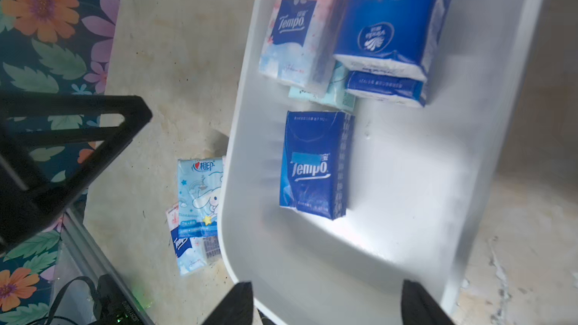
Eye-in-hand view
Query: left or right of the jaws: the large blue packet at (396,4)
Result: right
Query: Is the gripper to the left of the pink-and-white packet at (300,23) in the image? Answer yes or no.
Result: no
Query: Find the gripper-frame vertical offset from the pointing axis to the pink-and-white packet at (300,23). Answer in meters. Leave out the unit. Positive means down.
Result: -0.084
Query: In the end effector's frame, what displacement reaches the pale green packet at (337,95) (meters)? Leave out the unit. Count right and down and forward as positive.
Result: (0.014, -0.040, 0.116)
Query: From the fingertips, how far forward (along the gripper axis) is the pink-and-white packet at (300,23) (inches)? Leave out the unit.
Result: 4.5
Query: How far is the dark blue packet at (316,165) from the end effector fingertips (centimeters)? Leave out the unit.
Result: 10.1
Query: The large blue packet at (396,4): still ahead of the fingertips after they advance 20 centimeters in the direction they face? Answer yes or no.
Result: no
